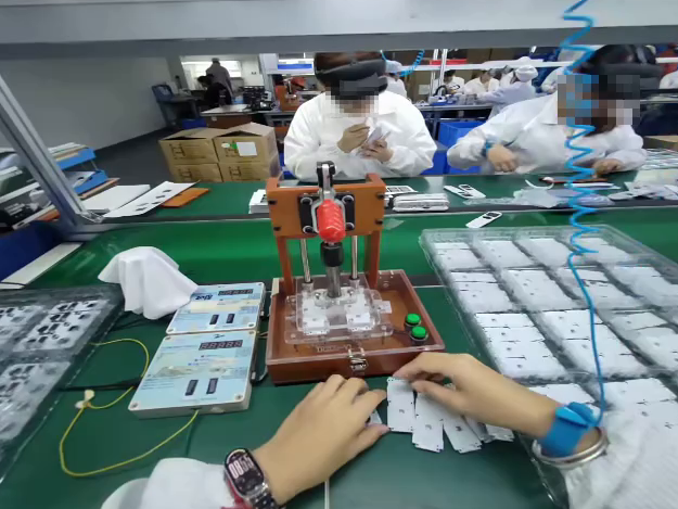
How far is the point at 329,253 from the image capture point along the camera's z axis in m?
0.35

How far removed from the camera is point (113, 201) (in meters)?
1.02

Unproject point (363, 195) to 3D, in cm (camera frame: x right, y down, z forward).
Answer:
(2.6, -8.3, 34.8)

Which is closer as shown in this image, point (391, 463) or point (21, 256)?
point (391, 463)

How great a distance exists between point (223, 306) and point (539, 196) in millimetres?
866

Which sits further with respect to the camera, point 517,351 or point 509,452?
point 517,351

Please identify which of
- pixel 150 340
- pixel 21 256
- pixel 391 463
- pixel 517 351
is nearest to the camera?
pixel 391 463

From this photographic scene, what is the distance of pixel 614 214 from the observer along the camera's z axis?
1.37 metres

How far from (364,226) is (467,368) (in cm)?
20.9

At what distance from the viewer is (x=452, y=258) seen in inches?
24.18

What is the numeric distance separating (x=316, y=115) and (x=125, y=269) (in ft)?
2.83

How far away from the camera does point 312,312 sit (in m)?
0.41

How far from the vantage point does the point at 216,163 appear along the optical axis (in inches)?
79.89

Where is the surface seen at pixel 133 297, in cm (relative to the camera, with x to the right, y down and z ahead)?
(-29.0, 7.9, 48.0)

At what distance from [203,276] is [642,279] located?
3.635ft

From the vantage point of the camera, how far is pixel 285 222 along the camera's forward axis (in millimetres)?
361

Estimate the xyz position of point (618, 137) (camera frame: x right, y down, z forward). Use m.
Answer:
(0.982, -0.544, 1.158)

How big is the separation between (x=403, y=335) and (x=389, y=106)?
93.0 centimetres

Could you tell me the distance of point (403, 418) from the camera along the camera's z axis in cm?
35.8

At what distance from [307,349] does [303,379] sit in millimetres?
49

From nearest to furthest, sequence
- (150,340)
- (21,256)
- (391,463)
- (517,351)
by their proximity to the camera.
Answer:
(391,463), (517,351), (150,340), (21,256)

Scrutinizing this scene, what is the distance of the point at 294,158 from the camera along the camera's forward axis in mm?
1073
